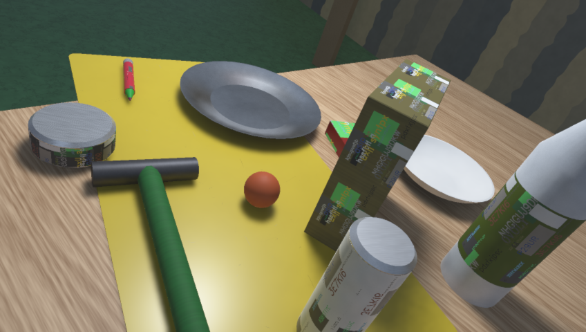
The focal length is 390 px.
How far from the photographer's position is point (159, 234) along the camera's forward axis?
14.22 inches

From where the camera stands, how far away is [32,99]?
5.519 feet

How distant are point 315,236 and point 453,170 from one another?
0.349m

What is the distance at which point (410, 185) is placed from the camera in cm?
61.0

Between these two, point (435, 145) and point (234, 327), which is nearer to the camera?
point (234, 327)

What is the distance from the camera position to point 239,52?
9.053 feet

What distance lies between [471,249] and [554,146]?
13.9cm

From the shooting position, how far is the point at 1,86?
168.3 cm

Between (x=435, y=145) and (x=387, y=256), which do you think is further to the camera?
(x=435, y=145)

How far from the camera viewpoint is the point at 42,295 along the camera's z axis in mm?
312

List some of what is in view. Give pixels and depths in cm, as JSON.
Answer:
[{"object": "bowl", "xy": [448, 172], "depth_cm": 67.3}, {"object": "plate", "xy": [250, 99], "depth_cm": 65.4}, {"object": "hammer", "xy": [162, 227], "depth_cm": 36.6}, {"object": "can", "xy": [72, 135], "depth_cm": 41.1}]

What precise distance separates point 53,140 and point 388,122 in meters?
0.335

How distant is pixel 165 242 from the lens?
1.165 feet

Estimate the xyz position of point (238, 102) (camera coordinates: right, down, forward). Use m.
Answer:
(-0.090, -0.105, 0.636)

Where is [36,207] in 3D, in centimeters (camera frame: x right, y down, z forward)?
(-24.7, 4.0, 37.3)

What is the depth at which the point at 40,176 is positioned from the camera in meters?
0.403

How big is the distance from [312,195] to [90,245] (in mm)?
264

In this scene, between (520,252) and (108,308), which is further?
(520,252)
